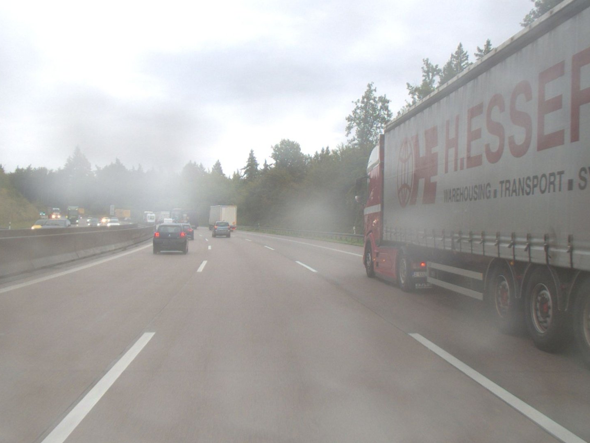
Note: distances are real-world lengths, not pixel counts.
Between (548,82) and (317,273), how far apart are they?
493 inches

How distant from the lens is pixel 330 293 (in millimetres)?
14512

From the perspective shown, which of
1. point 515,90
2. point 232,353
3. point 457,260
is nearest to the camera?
point 232,353

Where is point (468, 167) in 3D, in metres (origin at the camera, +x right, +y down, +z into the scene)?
(2.88, -0.86, 11.06)

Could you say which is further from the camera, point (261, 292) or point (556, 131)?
point (261, 292)

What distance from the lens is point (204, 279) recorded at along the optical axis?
58.5 ft

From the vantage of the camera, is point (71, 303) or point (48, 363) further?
point (71, 303)

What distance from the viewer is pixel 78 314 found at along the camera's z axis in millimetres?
10921

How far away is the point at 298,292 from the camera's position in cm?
1468

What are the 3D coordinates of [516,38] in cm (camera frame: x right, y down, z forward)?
(302, -237, 912)

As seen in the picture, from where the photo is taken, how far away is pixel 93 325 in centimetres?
978

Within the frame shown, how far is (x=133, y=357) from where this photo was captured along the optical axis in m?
7.55

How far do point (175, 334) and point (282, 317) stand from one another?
2.27 m

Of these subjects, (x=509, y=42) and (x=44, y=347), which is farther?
(x=509, y=42)

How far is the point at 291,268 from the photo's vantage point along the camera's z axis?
22.5 m

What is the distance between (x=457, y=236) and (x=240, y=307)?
13.3 feet

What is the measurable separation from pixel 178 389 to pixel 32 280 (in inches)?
483

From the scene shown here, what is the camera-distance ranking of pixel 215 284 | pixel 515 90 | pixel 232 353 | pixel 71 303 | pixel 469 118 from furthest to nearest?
pixel 215 284 → pixel 71 303 → pixel 469 118 → pixel 515 90 → pixel 232 353

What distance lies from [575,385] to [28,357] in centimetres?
584

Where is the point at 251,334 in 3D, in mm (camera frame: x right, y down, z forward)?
(-595, 1475, 9020)

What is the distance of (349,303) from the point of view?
12.7 m

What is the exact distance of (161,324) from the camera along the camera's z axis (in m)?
9.96

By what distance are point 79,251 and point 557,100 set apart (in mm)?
21991
